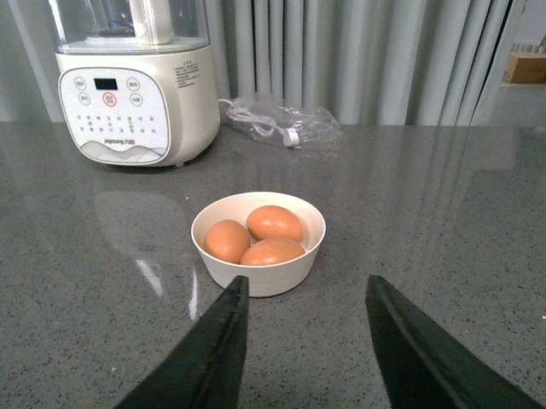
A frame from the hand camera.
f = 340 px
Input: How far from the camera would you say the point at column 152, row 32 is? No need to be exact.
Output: Looks like 0.43 metres.
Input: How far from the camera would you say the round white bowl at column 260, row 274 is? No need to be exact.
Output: Looks like 0.26 metres.
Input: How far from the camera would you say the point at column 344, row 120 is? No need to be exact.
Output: Looks like 0.72 metres.
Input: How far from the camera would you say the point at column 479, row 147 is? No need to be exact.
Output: Looks like 0.59 metres.
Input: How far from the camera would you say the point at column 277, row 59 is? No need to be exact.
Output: Looks like 0.65 metres.
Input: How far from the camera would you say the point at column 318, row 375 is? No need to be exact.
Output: Looks like 0.23 metres.
